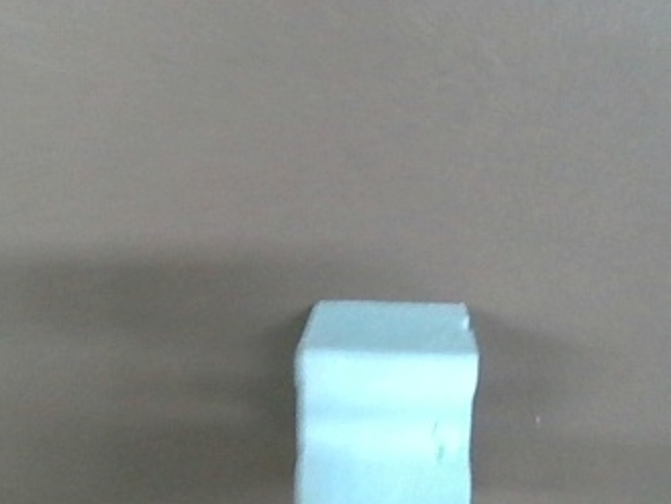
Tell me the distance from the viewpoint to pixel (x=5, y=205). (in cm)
~31.2 cm
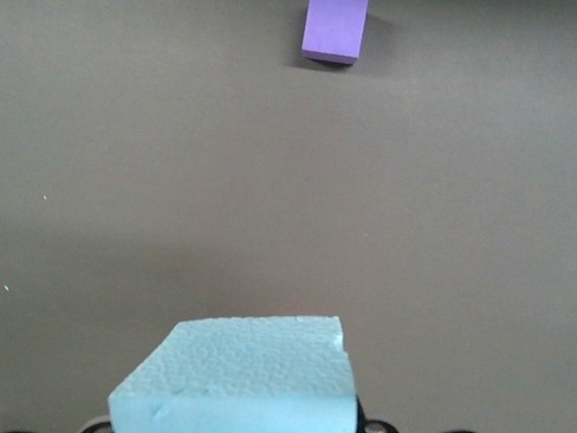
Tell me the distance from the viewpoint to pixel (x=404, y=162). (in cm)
~56.9 cm
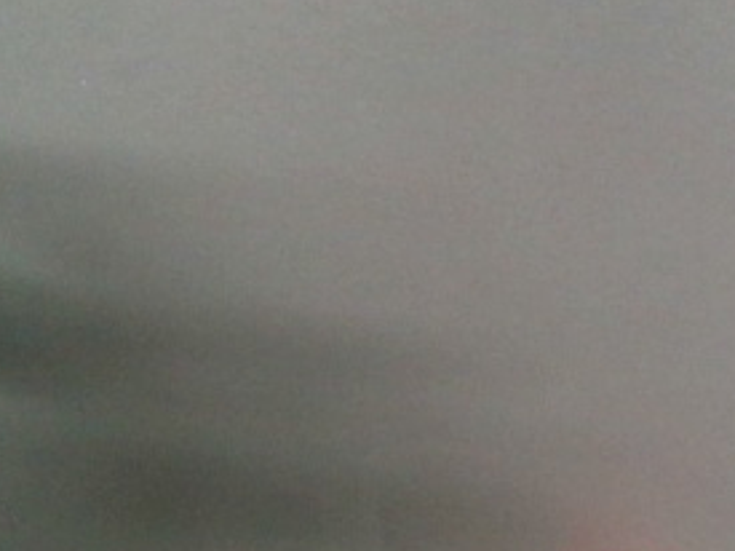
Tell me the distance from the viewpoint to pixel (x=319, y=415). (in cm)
~52.3 cm
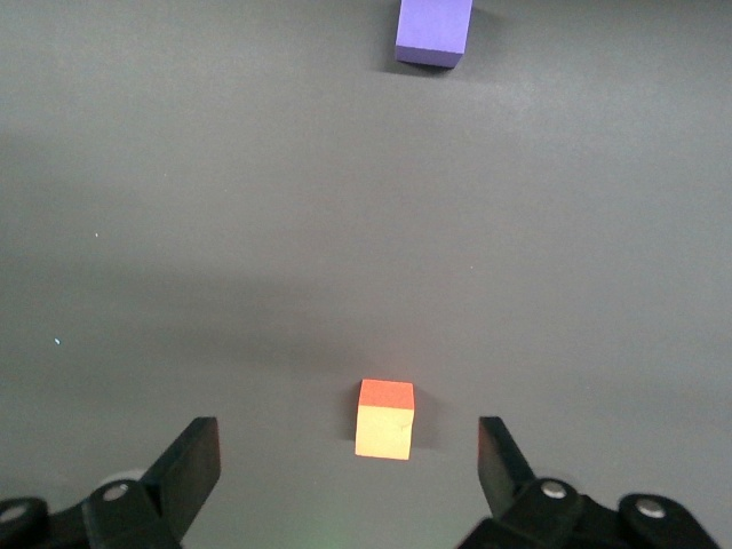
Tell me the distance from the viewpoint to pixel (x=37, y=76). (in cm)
~47.1 cm
